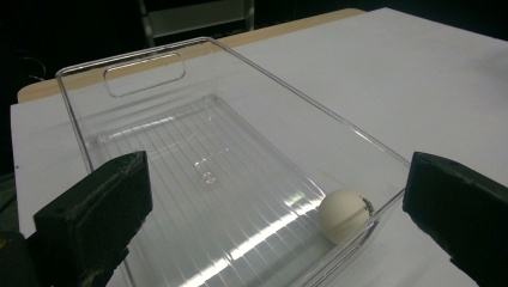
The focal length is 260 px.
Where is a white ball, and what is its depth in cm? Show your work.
Location: (344, 215)
Edges: (321, 229), (361, 197)
Span in pixels = √((361 − 321)² + (229 − 197)²) = 51 px
Real span ≈ 3.6 cm
Distance = focal length × real span ÷ span in pixels = 260 × 3.6 ÷ 51 = 18.4 cm
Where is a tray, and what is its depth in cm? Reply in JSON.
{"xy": [198, 162], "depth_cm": 26.0}
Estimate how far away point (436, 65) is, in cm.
44.0
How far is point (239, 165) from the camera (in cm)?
25.8
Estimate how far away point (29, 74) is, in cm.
128.5
